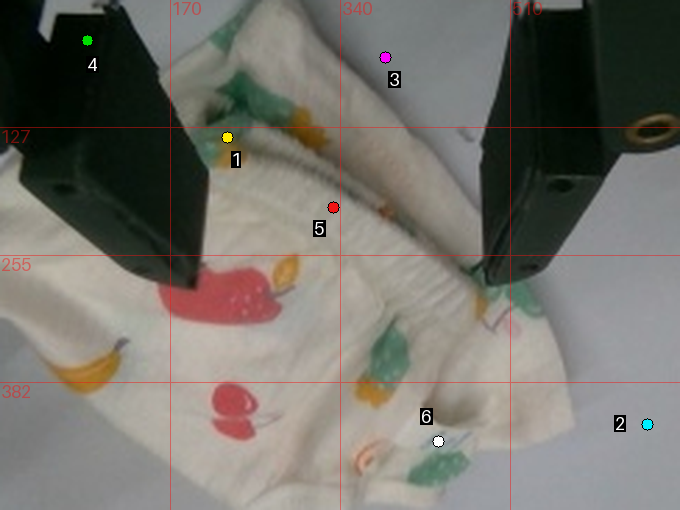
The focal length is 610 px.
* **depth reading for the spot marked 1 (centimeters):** 13.6
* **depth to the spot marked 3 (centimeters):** 14.8
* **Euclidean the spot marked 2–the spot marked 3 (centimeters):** 15.8
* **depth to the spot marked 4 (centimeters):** 7.7
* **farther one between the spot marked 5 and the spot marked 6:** spot marked 6
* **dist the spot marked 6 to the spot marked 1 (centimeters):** 12.3
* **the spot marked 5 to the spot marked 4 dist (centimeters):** 8.0
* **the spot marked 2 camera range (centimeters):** 20.5
